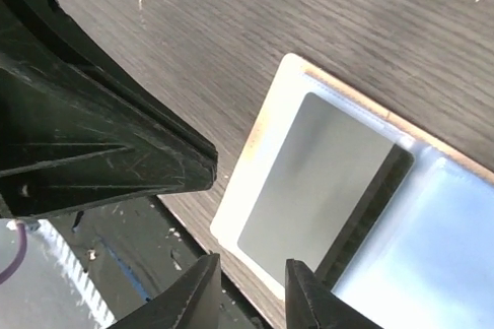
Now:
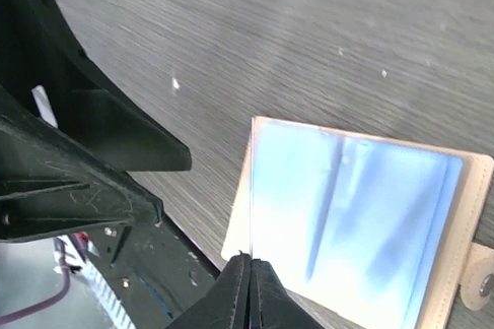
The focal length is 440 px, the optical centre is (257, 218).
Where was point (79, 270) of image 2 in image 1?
[37, 229]
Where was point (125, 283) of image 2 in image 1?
[91, 255]
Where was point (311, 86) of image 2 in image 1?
[351, 10]
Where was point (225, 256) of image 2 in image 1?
[218, 240]
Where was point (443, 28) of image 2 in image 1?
out of view
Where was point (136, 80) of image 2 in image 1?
out of view
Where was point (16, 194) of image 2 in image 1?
moved
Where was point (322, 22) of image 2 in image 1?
out of view
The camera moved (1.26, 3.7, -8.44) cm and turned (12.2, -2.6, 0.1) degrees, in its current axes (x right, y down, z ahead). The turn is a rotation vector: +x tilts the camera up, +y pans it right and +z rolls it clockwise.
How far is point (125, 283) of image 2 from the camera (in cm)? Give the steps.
Same point in image 1: (91, 255)
Lens distortion: small
Corrected for the turn = (91, 255) rotated by (-12.2, 2.6, -0.1) degrees = (107, 351)
Shift in y = 351 - 283 = 68 px
Pixels from centre = 351 - 218 = 133 px
Depth = (focal length * move down - pixels from centre * move ahead) / shift = (440 * 3.7 - 133 * (-8.44)) / 68 = (1628 - (-1122.52)) / 68 = 2750.52 / 68 = 40.4 cm
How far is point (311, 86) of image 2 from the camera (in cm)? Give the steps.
Same point in image 1: (351, 10)
Lens distortion: small
Corrected for the turn = (351, 10) rotated by (-12.2, 2.6, -0.1) degrees = (364, 114)
Shift in x = 364 - 311 = 53 px
Pixels from centre = 364 - 257 = 107 px
Depth = (focal length * move right - pixels from centre * move ahead) / shift = (440 * 1.26 - 107 * (-8.44)) / 53 = (554.4 - (-903.08)) / 53 = 1457.48 / 53 = 27.5 cm
